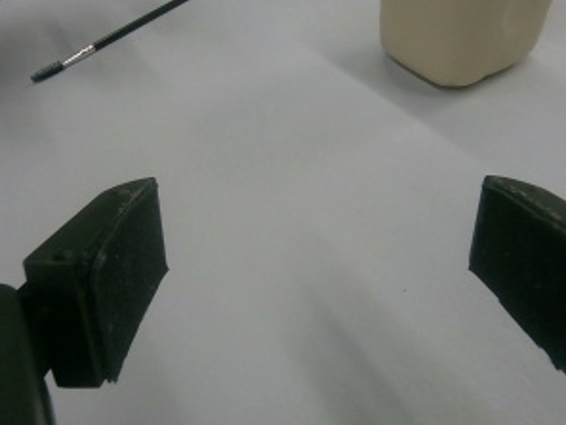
Any idea how far the surface at (50, 88) is from the surface at (265, 363)? Reply in plain English.
Answer:
Roughly 29.5 cm in a straight line.
I need the actual distance from the surface at (345, 50) to the surface at (540, 115), not the on-screen one. Reply in plain English.
Answer:
14.1 cm
what is distance of the surface at (18, 113) to the camera
Reply in plain English.
Answer:
The camera is 31.7 cm from the surface at (18, 113).
How far is the surface at (50, 88) from me, looking through this camera? Reply in plain English.
Answer:
Its depth is about 33.5 cm.
I need to know: is the surface at (265, 363) over 40 cm from the camera? (yes/no)
Answer:
no
